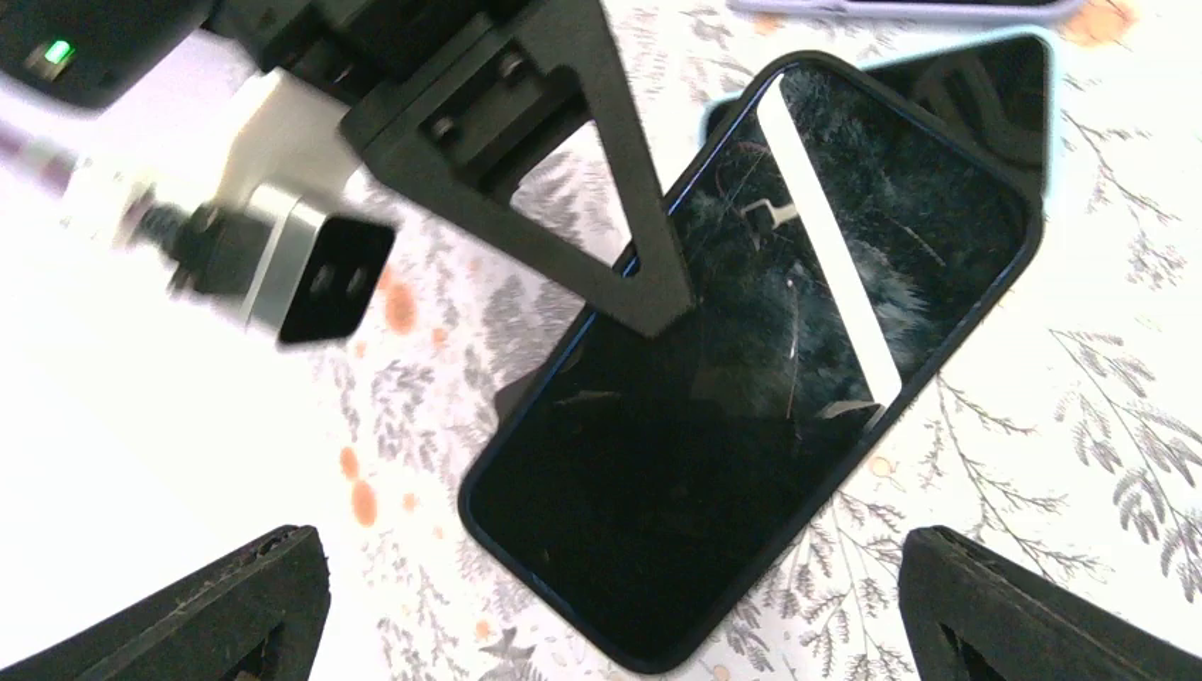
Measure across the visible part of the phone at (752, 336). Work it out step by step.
True size ≈ 15.0 cm
Edge pixels: (538, 594), (935, 118)
Size in pixels = √((935 - 538)² + (594 - 118)²) = 620 px
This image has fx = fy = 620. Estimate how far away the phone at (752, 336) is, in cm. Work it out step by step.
Depth = focal length · true size / size in pixels = 620 · 15.0 / 620 = 15.0 cm
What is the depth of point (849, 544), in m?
0.29
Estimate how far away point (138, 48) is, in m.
0.17
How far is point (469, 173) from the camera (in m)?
0.15
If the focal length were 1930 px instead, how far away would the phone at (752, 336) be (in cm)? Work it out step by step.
Depth = focal length · true size / size in pixels = 1930 · 15.0 / 620 = 46.7 cm
